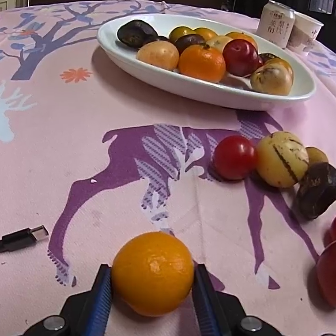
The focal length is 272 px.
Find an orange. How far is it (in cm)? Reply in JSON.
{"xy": [152, 273], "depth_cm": 10.2}
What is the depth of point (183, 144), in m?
0.20
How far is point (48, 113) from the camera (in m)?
0.21
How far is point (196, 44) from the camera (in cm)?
23.8
